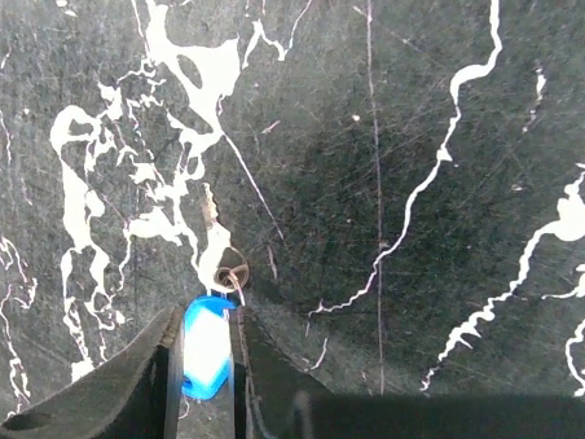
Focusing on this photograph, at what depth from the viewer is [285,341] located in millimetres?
165

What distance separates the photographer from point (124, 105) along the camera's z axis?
15.5cm

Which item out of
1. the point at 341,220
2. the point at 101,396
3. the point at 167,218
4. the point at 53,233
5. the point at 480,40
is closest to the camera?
the point at 101,396

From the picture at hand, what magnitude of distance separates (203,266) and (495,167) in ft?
0.28

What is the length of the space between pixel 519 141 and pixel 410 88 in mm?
24

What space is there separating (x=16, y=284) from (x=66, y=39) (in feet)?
0.35

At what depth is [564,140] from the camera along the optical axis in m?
0.12

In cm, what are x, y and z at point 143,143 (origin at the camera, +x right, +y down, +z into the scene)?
(-4.3, -2.2, 15.8)

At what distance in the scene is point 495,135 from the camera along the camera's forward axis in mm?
120

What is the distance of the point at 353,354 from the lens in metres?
0.16

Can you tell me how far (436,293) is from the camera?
139 millimetres

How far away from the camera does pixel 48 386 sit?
0.764 feet

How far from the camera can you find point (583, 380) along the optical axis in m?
0.13

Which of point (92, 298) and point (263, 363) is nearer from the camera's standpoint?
point (263, 363)

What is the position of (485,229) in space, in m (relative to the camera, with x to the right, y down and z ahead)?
(0.042, 0.003, 0.129)

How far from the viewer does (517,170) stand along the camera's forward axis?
4.77 inches

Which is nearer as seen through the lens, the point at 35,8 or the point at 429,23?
the point at 429,23

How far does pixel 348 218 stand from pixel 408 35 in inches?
1.74

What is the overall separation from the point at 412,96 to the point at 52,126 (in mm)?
110

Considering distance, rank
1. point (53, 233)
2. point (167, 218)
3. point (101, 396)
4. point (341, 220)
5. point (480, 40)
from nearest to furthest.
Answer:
point (101, 396)
point (480, 40)
point (341, 220)
point (167, 218)
point (53, 233)

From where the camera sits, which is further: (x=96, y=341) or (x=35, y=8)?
(x=96, y=341)

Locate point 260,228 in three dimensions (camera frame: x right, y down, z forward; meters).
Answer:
(-0.009, 0.003, 0.153)

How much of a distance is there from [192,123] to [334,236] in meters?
0.05
